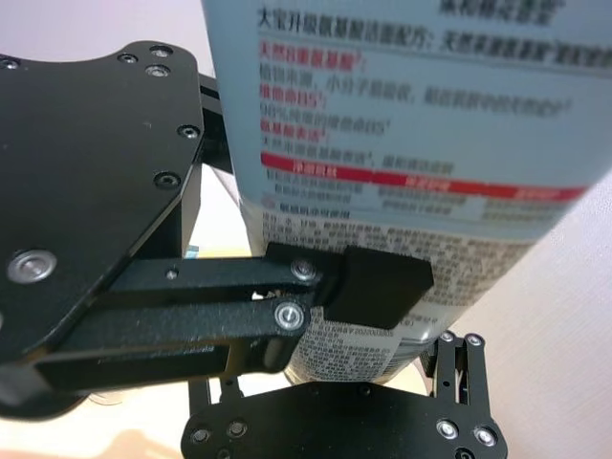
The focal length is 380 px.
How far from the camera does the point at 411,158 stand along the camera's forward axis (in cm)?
5.9

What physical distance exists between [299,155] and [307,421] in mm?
84

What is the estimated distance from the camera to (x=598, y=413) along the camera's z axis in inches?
10.50

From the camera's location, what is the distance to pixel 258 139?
0.203 ft

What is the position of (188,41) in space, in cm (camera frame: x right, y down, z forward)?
(-20.3, -32.2, 63.8)

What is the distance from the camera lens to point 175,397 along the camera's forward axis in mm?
342

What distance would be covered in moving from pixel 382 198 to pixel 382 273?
17mm

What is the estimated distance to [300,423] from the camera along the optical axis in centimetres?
11.0

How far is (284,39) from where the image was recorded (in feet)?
0.161

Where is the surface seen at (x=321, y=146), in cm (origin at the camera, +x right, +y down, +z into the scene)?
(0.2, -1.3, 6.0)

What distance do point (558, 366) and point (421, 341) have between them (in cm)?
25.6

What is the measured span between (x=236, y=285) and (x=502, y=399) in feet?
1.093

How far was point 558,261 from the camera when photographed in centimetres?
27.8

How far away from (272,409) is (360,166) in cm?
8.6

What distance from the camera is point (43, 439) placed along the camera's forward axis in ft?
0.935

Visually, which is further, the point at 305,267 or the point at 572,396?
the point at 572,396

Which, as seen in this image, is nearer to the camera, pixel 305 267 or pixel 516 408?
pixel 305 267

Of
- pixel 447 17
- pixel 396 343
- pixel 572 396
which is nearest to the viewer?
pixel 447 17

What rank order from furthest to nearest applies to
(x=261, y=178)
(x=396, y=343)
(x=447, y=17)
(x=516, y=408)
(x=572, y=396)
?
1. (x=516, y=408)
2. (x=572, y=396)
3. (x=396, y=343)
4. (x=261, y=178)
5. (x=447, y=17)

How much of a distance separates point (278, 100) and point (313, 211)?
23 millimetres

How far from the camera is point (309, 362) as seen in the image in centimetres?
11.4

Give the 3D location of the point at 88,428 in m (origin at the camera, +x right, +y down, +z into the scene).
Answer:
(-0.177, 0.161, 0.300)

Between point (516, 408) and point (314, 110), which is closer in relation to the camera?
point (314, 110)
